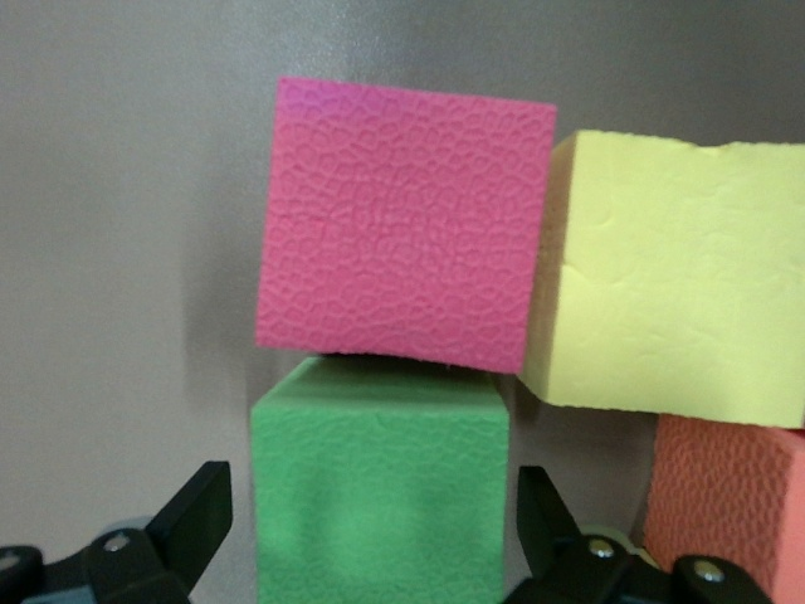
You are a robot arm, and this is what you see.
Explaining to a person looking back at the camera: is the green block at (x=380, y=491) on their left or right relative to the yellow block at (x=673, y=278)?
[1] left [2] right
[2] right
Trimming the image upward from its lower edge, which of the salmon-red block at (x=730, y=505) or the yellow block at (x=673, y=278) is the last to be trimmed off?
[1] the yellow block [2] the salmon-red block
[1] the yellow block
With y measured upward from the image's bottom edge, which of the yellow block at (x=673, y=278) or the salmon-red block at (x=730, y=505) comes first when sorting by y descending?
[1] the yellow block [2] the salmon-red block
[1] the yellow block
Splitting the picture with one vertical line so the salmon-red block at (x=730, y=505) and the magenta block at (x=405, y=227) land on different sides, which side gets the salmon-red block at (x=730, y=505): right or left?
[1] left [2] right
[2] right
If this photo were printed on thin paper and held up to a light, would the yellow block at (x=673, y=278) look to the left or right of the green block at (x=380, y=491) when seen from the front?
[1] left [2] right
[2] right
